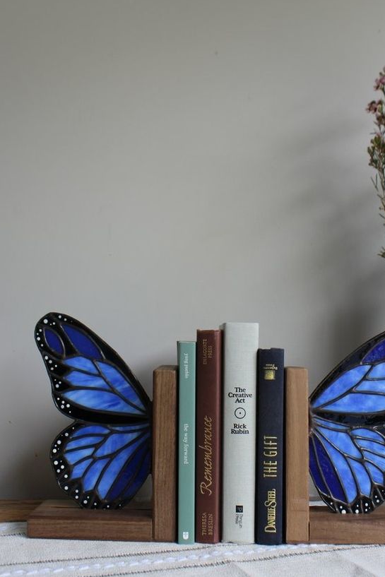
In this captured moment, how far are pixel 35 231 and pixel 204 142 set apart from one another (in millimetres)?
356

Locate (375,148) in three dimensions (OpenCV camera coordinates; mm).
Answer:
(317, -242, 1028)

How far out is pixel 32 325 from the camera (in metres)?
1.11

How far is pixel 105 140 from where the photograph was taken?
1.13 m

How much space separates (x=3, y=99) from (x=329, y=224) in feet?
2.15

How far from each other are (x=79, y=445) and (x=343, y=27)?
2.96ft

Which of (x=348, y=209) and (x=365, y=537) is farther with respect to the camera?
(x=348, y=209)

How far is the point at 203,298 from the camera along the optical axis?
1.11m

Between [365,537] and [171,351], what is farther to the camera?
[171,351]

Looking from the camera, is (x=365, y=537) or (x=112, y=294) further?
(x=112, y=294)

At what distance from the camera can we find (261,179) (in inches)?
44.2

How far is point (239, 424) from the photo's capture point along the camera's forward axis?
839 mm

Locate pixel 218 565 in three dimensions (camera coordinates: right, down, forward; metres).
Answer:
(0.03, 0.35, 0.74)

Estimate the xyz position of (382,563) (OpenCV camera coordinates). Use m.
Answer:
(0.24, 0.35, 0.74)

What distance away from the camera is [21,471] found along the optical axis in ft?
3.57

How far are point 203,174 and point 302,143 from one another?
0.65ft

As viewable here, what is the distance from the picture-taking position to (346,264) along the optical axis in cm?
111

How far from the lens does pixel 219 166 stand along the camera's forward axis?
3.68 ft

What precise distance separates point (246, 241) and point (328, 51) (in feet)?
1.31

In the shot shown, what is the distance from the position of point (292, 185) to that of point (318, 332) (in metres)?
0.28

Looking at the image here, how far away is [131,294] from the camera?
1.11 m
